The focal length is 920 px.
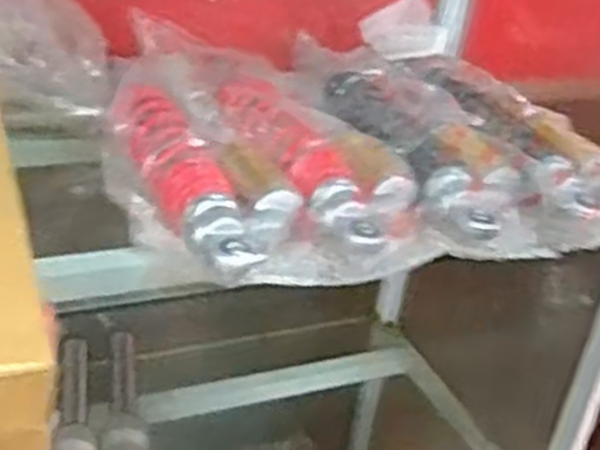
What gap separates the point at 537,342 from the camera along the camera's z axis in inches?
48.77

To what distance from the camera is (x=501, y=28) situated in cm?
124.9

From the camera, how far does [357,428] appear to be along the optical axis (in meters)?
1.384

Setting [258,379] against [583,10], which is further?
[583,10]

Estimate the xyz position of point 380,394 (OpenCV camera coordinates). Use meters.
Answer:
(0.121, 0.256, 1.382)

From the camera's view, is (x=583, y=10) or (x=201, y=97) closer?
(x=201, y=97)

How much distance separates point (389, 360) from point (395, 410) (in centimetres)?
27.0

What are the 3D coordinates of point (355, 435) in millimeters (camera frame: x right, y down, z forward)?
(83, 319, 1384)

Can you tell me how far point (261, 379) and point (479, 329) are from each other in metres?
0.319

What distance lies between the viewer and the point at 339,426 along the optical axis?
53.97 inches

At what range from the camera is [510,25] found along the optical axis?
1.236 metres

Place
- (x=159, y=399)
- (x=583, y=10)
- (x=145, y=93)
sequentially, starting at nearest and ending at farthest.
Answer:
(x=145, y=93), (x=159, y=399), (x=583, y=10)

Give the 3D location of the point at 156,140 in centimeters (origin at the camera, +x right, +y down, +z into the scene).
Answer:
(-12.1, -7.0, 77.7)

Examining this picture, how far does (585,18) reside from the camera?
130.2 centimetres

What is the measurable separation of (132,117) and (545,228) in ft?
1.223

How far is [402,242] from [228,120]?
21.9cm

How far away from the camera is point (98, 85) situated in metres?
0.852

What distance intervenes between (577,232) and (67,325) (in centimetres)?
61.7

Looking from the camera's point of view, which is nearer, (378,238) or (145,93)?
(378,238)

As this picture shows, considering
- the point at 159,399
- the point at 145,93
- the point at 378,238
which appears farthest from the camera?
the point at 159,399

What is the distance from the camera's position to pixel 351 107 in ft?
3.000

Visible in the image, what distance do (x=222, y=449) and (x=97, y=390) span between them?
0.970 feet

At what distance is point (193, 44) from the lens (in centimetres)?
92.5
